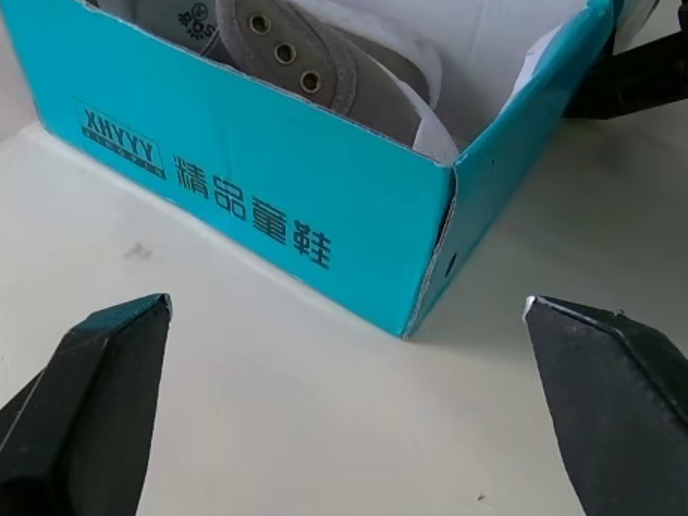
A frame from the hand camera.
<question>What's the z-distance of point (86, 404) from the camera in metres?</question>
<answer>~0.064 m</answer>
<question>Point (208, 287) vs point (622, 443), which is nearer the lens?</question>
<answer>point (622, 443)</answer>
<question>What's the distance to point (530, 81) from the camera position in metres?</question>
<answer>~0.189 m</answer>
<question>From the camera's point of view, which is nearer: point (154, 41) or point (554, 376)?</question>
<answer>point (554, 376)</answer>
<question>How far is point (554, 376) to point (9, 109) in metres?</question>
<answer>~0.303 m</answer>
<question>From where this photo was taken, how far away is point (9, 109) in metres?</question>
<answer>~0.295 m</answer>
